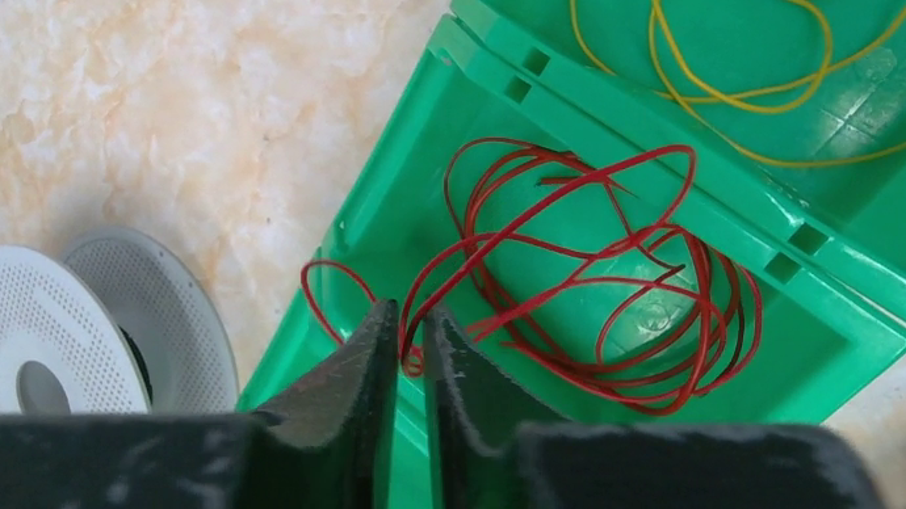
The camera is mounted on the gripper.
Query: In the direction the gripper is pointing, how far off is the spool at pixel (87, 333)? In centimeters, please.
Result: Roughly 7.7 centimeters ahead of the tips.
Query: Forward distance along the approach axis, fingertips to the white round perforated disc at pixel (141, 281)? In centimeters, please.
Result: Approx. 14.1 centimeters.
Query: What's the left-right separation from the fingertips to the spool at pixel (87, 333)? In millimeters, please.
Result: Around 183 millimeters to the left.
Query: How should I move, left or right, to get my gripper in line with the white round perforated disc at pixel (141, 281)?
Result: That's left.
